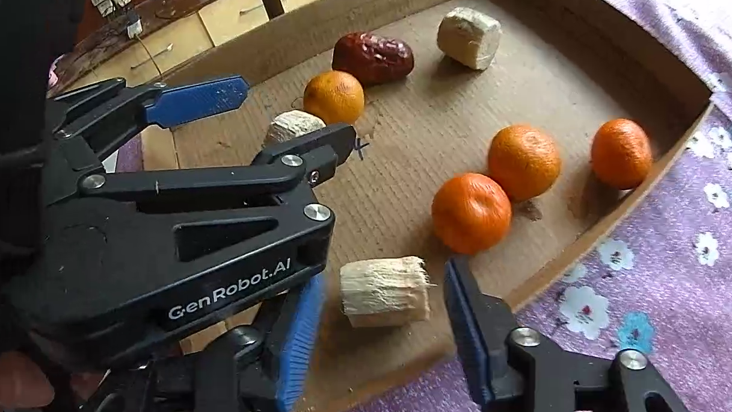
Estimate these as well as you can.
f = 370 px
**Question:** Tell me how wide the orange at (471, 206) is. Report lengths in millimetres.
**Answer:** approx. 33 millimetres

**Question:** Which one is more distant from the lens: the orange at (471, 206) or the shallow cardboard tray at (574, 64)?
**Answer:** the shallow cardboard tray

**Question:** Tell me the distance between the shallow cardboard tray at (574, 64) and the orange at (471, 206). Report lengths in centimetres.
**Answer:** approx. 14.8 centimetres

